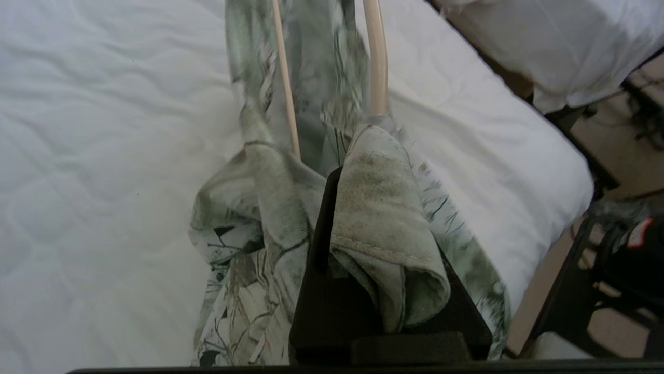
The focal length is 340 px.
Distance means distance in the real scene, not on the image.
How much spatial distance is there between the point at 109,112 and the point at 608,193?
169.2 centimetres

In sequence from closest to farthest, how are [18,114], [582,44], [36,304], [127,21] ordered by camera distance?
1. [36,304]
2. [18,114]
3. [127,21]
4. [582,44]

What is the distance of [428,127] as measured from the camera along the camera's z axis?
1.481 ft

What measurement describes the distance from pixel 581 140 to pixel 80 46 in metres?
1.71

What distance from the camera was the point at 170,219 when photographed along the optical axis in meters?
0.33

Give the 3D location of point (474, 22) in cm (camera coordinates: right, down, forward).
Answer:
(41.5, -49.4, 97.3)

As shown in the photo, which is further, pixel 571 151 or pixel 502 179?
pixel 571 151

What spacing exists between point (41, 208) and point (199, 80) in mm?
205

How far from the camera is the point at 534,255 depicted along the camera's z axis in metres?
0.45

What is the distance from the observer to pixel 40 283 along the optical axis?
0.965 feet

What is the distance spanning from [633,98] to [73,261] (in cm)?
213.6

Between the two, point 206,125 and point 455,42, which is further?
point 455,42

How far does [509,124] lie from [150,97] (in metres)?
0.48

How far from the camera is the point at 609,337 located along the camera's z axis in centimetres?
42.0

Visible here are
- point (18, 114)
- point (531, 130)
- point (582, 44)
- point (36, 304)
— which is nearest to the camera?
point (36, 304)

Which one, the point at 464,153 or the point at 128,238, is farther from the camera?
the point at 464,153

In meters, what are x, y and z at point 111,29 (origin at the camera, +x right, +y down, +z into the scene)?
(-0.259, -0.191, 0.393)

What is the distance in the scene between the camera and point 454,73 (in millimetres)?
499

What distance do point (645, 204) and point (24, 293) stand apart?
169.5 centimetres

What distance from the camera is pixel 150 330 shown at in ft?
0.99

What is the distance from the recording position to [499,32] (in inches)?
37.38

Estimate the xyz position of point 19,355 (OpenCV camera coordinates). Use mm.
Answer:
(-248, 130, 268)

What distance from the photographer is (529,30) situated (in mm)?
898
